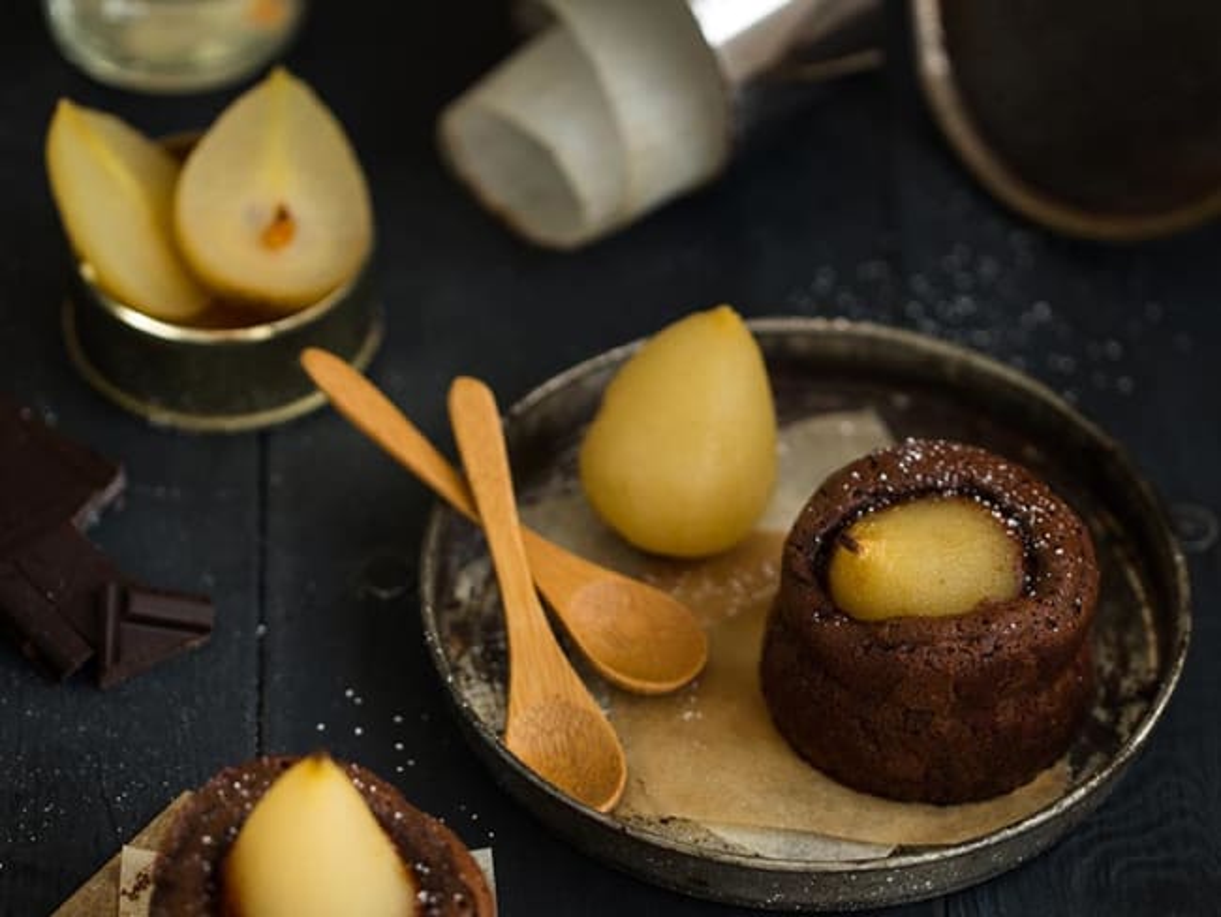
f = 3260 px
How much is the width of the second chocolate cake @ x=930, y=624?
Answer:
8.5cm
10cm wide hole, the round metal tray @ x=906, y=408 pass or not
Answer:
no
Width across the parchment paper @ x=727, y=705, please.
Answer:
11.0cm
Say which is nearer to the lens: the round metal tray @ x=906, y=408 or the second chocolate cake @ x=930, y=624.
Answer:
the second chocolate cake
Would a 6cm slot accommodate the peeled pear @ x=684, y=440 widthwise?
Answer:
yes
